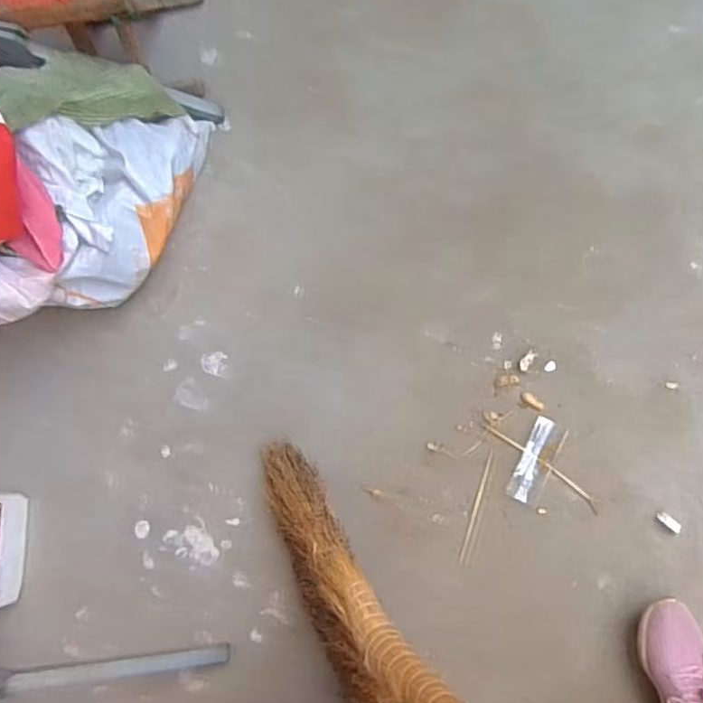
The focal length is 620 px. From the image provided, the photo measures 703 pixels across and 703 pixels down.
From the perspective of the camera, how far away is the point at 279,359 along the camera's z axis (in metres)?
1.052

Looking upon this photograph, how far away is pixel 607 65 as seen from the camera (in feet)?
3.115

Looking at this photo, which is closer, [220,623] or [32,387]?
[220,623]

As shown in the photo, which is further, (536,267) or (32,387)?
(32,387)

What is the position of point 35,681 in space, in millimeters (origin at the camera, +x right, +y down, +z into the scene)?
(-444, 468, 888)

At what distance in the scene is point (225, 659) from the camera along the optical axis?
1002 millimetres

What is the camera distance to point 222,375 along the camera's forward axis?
108.6 cm

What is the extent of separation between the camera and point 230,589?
1033mm

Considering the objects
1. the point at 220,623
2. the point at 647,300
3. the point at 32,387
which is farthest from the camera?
the point at 32,387

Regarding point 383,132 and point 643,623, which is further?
point 383,132

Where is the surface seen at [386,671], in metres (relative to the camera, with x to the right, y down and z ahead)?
(0.037, 0.334, 0.625)

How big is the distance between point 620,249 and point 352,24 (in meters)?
0.617

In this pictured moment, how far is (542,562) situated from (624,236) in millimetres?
510

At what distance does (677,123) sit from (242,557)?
3.177ft

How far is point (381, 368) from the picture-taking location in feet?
3.259

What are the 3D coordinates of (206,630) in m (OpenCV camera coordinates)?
(-0.241, 0.468, 1.033)

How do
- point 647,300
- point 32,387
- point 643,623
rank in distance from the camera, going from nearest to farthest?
point 643,623, point 647,300, point 32,387

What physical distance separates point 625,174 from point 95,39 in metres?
0.946

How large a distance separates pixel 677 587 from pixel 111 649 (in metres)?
0.915

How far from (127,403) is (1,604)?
413 millimetres

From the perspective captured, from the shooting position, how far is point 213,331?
1098 mm

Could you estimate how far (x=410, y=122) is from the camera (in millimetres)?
1051

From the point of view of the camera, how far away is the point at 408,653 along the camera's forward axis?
2.070 ft
